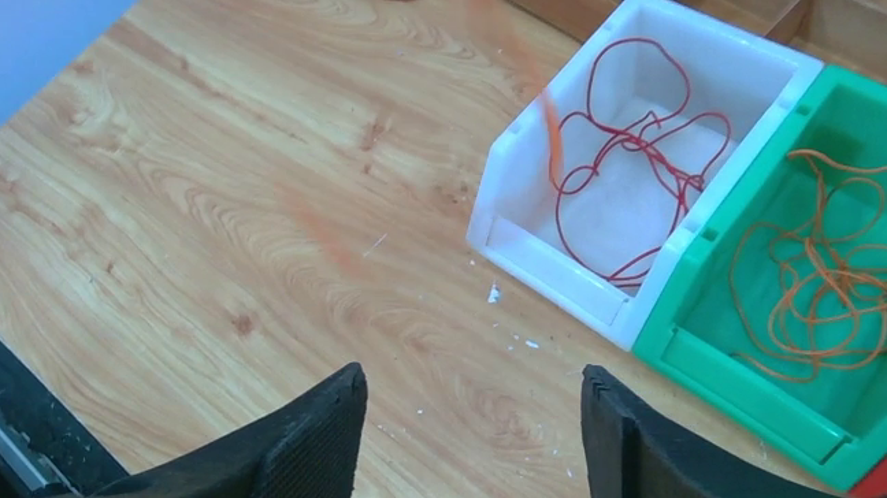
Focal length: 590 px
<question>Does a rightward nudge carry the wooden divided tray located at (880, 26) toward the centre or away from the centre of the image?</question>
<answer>away from the centre</answer>
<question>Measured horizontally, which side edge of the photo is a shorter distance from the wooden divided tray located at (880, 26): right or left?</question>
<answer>right</answer>
